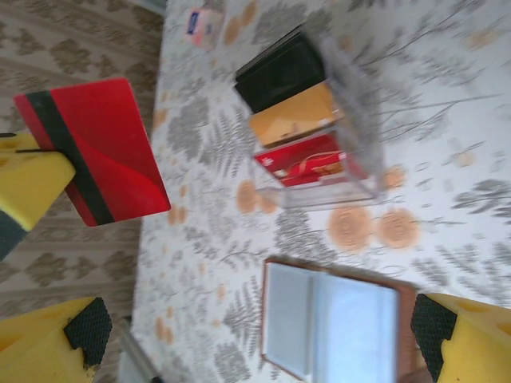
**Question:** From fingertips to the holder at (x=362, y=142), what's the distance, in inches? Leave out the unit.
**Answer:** 6.9

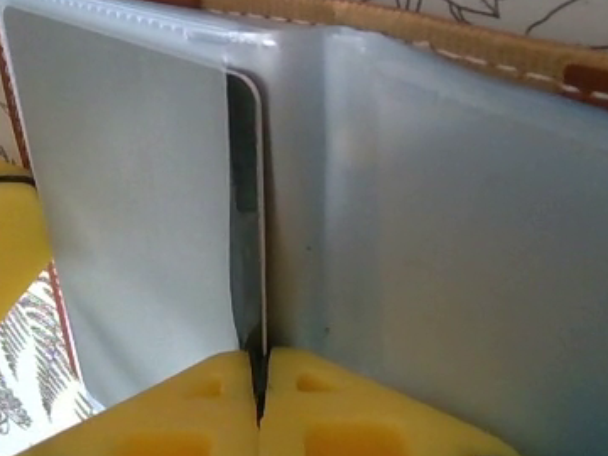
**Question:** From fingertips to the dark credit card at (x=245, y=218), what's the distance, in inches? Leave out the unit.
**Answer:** 1.1

